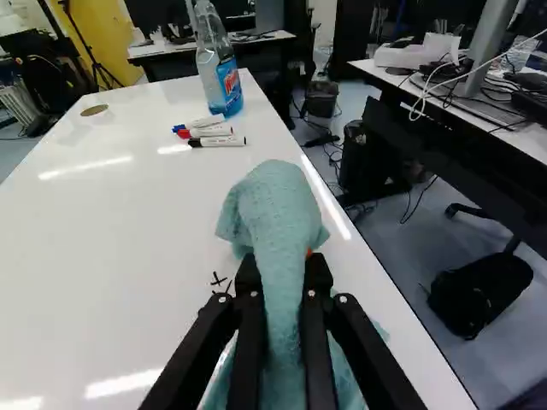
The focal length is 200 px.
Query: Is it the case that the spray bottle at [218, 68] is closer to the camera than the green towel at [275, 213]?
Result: No
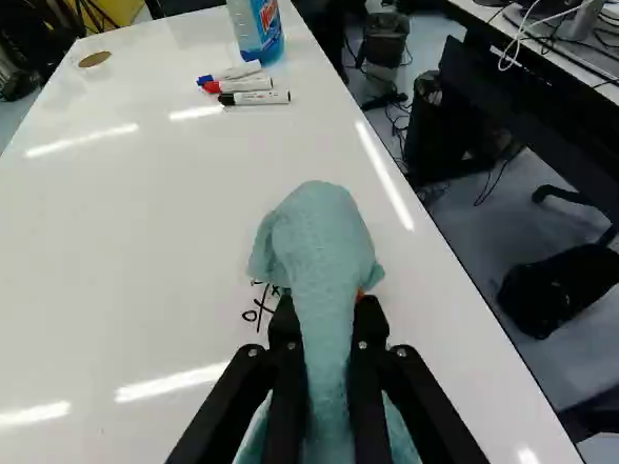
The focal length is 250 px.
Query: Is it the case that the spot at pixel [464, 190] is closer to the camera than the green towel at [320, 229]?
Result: No
